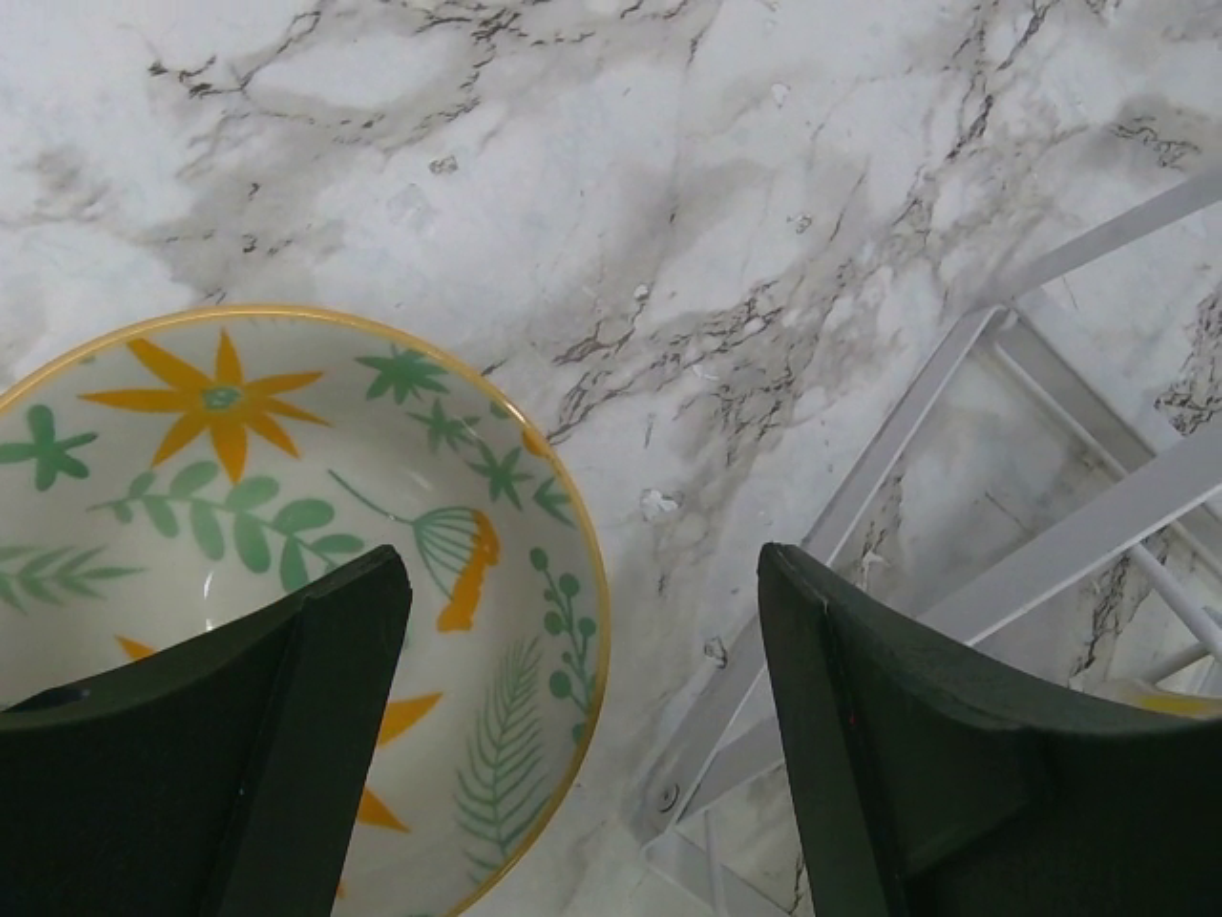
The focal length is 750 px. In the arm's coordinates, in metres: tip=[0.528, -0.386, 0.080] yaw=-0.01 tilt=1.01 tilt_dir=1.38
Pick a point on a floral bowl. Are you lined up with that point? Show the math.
Floral bowl: at (205, 457)
Spot straight below the gripper: (581, 561)
Error right in the picture ≈ -0.075 m
Error up in the picture ≈ 0.022 m
Picture right, in the arm's axes = (cos(yaw), sin(yaw)) = (cos(-0.01), sin(-0.01)) = (1.000, -0.010)
Picture up, in the arm's axes = (-sin(yaw), cos(yaw)) = (0.010, 1.000)
Move = error right · picture right + error up · picture up = -0.075 · (1.000, -0.010) + 0.022 · (0.010, 1.000) = (-0.075, 0.023) m
New position = tip + move = (0.528, -0.386) + (-0.075, 0.023) = (0.453, -0.363) m
Length of the move = √((-0.075)² + 0.023²) = 0.078 m
Lined up (within 0.02 m)? 0.078 ≥ 0.02, so no
